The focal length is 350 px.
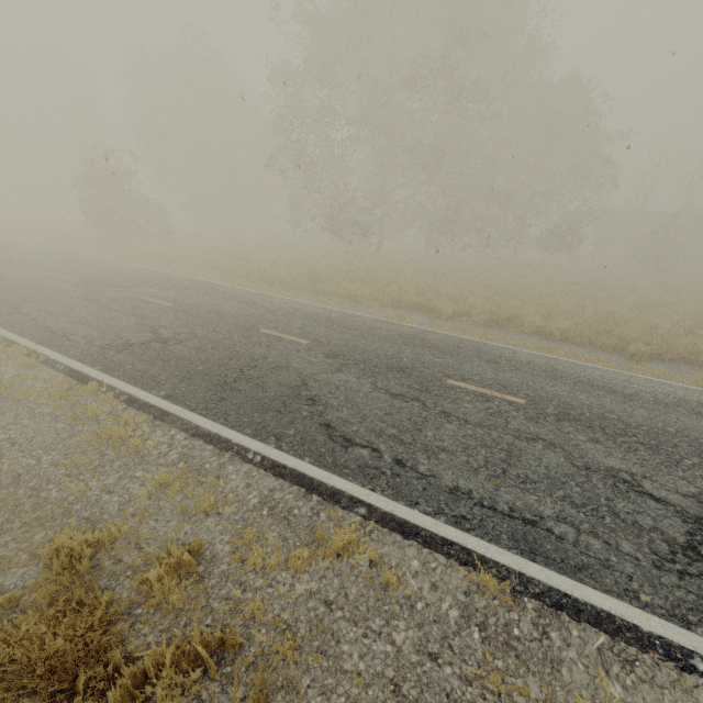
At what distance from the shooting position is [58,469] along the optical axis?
4.62m

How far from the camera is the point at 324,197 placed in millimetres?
27844

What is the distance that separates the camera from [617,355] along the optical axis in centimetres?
1057

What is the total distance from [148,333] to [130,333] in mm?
421

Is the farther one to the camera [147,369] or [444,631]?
[147,369]

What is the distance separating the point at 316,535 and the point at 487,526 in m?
1.97

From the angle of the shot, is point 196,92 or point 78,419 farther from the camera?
point 196,92

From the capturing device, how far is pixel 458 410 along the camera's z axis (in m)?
6.29

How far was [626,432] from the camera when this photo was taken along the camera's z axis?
6.02m

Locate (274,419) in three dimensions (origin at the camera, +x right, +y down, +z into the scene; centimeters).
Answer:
(-126, 110, 572)

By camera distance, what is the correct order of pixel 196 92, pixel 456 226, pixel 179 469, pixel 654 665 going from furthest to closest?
pixel 196 92 > pixel 456 226 > pixel 179 469 > pixel 654 665

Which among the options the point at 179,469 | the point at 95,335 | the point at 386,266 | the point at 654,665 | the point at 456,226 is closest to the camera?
the point at 654,665

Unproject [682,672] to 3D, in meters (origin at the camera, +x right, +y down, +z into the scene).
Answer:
(2.81, 2.73, 2.99)

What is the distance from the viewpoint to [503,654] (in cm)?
304

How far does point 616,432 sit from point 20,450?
9.19 m

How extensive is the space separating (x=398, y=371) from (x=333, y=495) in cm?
364

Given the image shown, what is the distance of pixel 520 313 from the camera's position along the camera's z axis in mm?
12211

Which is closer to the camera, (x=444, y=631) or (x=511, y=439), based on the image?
(x=444, y=631)

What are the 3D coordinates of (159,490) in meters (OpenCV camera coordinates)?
(-2.40, 1.74, 4.41)

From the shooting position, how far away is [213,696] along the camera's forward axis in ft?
8.68
